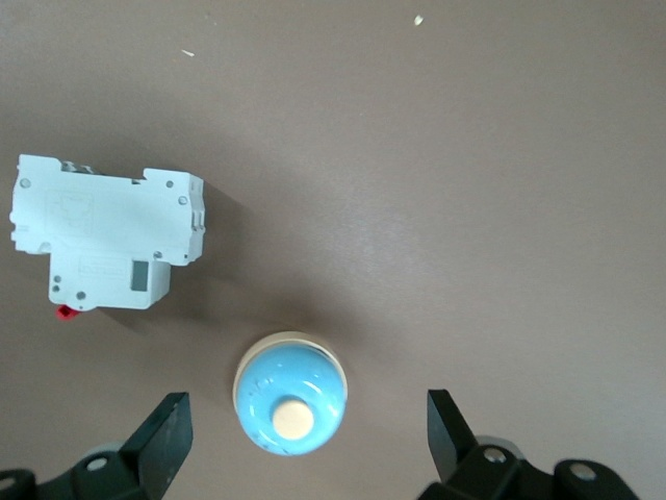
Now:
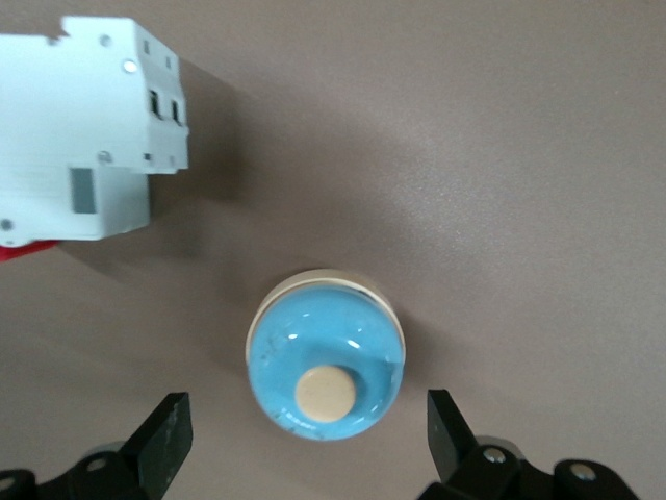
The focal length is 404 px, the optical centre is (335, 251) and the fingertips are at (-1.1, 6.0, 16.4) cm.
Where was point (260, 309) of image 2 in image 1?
[245, 359]
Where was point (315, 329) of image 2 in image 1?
[286, 375]
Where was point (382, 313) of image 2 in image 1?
[332, 364]
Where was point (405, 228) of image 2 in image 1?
[350, 305]
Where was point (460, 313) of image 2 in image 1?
[385, 365]
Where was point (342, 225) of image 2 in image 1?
[307, 301]
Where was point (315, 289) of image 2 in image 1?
[287, 346]
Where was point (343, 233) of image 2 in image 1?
[308, 307]
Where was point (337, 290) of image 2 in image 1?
[302, 347]
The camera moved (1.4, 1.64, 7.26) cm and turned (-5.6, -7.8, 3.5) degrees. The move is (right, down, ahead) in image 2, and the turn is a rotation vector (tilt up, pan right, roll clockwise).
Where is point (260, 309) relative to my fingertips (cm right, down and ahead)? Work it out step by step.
Same point in image 1: (245, 359)
Lens distortion: small
With the camera's turn undone = (245, 359) rotated by (5.6, 7.8, -3.5) degrees = (308, 319)
Parallax in x = 308 - 260 = 48 px
Pixels from centre = 308 - 335 = -27 px
Depth = (focal length × move right - pixels from centre × move ahead) / parallax = (404 × 1.4 - (-27) × 7.26) / 48 = (565.6 - (-196.02)) / 48 = 761.62 / 48 = 15.9 cm
Right of the camera = (x - centre x) × depth / focal length = (260 - 335) × 15.9 / 404 = -3.0 cm
Down from the camera = (y - centre y) × depth / focal length = (309 - 251) × 15.9 / 404 = 2.3 cm
From the fingertips = (right, down, depth) - fingertips = (-3.0, 2.3, 15.9) - (-1.1, 6.0, 16.4) = (-1.9, -3.7, -0.5) cm
Between the fingers? no
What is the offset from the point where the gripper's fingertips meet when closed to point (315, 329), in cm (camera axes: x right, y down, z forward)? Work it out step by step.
Same point in image 1: (286, 375)
Lens distortion: small
With the camera's turn undone = (286, 375) rotated by (5.6, 7.8, -3.5) degrees = (348, 333)
Parallax in x = 348 - 315 = 33 px
Pixels from centre = 348 - 335 = 13 px
Depth = (focal length × move right - pixels from centre × move ahead) / parallax = (404 × 1.4 - 13 × 7.26) / 33 = (565.6 - 94.38) / 33 = 471.22 / 33 = 14.3 cm
Right of the camera = (x - centre x) × depth / focal length = (315 - 335) × 14.3 / 404 = -0.7 cm
Down from the camera = (y - centre y) × depth / focal length = (329 - 251) × 14.3 / 404 = 2.8 cm
From the fingertips = (right, down, depth) - fingertips = (-0.7, 2.8, 14.3) - (-1.1, 6.0, 16.4) = (0.4, -3.2, -2.1) cm
Between the fingers? no
